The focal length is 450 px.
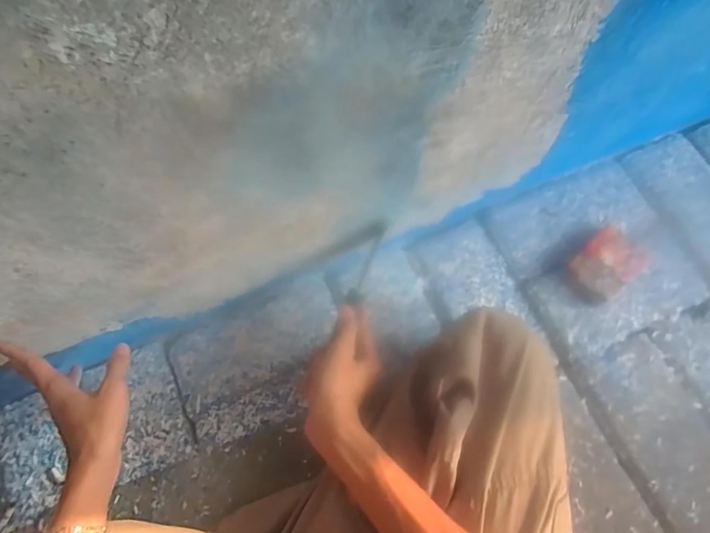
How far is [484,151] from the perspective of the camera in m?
0.473

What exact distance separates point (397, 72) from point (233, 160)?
13.7 cm

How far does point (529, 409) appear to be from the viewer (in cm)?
39.2

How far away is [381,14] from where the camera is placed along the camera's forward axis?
0.897 feet

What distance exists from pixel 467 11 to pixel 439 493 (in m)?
0.373

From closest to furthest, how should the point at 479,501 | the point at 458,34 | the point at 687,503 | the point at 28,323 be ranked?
the point at 458,34
the point at 479,501
the point at 28,323
the point at 687,503

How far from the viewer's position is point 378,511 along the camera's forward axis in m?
0.364

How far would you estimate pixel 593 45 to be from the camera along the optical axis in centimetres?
38.4

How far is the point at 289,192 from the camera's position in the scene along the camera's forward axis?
16.04 inches

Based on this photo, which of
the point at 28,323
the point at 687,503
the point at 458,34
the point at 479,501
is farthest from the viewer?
the point at 687,503

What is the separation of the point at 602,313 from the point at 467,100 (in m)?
0.318

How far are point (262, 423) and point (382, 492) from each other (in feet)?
0.644

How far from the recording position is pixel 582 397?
0.514 m

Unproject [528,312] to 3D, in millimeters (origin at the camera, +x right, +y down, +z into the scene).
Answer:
(213, 57, 549)

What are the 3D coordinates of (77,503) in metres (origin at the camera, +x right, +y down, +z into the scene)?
(-0.224, 0.190, 0.359)

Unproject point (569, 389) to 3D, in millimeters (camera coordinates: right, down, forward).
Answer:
(249, 142, 516)

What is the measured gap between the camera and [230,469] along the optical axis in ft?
1.599

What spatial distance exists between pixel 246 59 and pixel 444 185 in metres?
0.295

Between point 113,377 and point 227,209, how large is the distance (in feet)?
0.632

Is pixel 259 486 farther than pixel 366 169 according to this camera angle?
Yes

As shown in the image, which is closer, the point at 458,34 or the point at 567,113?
the point at 458,34

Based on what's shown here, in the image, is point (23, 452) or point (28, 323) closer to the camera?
point (28, 323)

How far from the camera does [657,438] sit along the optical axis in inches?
19.33
